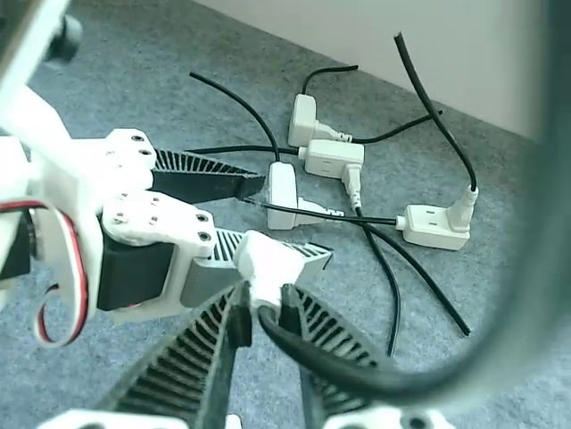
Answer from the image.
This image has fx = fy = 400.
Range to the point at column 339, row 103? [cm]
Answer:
46cm.
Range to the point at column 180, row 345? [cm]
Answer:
10cm.
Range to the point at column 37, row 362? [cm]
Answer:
26cm.
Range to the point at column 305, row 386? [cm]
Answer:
9cm.
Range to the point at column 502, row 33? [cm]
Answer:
42cm.
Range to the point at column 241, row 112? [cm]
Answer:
43cm.
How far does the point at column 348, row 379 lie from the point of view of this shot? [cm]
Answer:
8cm.
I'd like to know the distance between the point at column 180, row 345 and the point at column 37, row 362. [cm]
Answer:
22cm.
